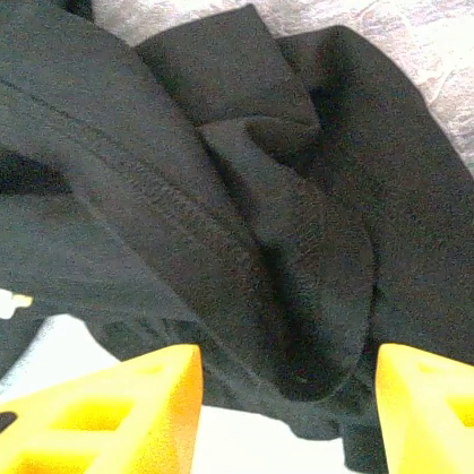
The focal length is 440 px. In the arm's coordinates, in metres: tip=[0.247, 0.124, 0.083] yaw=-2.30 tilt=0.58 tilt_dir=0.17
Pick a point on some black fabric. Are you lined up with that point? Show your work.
Black fabric: pixel (226, 188)
Going straight down, the gripper lands at: (342, 315)
Gap right in the picture ≈ -0.033 m
Gap up in the picture ≈ 0.034 m
Picture right, in the arm's axes = (cos(yaw), sin(yaw)) = (cos(-2.30), sin(-2.30)) = (-0.666, -0.746)
Picture up, in the arm's axes = (-sin(yaw), cos(yaw)) = (0.746, -0.666)
Move = gap right * picture right + gap up * picture up = -0.033 * (-0.666, -0.746) + 0.034 * (0.746, -0.666) = (0.047, 0.002) m
Goal = tip + move = (0.247, 0.124) + (0.047, 0.002) = (0.294, 0.126) m
Length of the move = sqrt(0.047^2 + 0.002^2) = 0.047 m
Lined up (within 0.02 m)? 0.047 >= 0.02, so no
